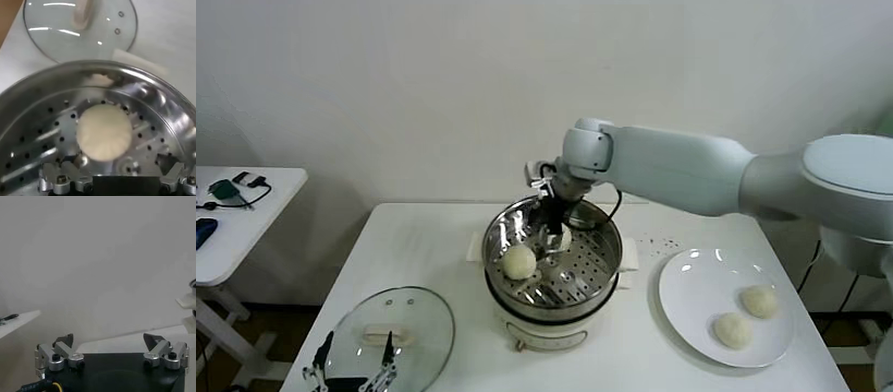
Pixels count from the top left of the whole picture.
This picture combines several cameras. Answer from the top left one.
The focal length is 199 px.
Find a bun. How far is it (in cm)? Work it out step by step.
Pixel: (102, 133)
Opposite edges: (104, 104), (104, 161)
Span in pixels = 161 − 104 = 57 px
True span ≈ 7.4 cm
Distance = focal length × true span ÷ span in pixels = 199 × 7.4 ÷ 57 = 25.8 cm
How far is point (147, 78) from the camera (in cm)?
24.9
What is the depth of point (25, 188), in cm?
24.5
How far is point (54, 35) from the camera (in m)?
0.472
